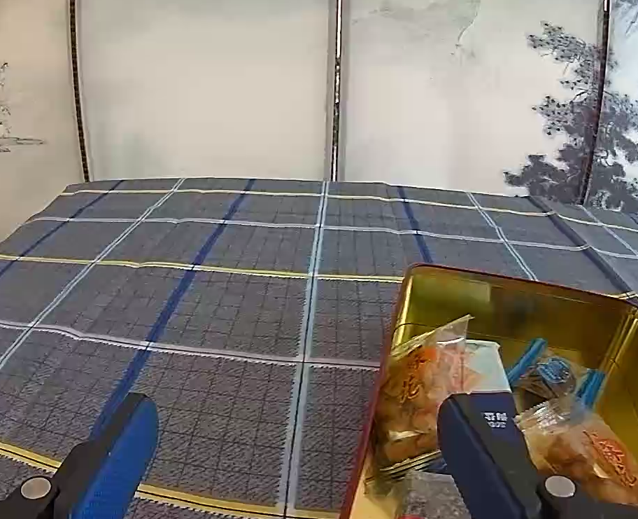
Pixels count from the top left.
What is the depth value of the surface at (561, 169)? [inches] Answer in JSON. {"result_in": 28.5}
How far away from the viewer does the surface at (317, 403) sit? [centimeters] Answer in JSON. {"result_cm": 23.1}
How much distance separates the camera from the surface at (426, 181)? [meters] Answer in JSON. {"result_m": 0.761}
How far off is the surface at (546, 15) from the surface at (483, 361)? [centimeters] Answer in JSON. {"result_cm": 68.8}
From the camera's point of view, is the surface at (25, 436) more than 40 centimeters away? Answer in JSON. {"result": false}
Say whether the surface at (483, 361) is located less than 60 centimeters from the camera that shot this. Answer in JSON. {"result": true}
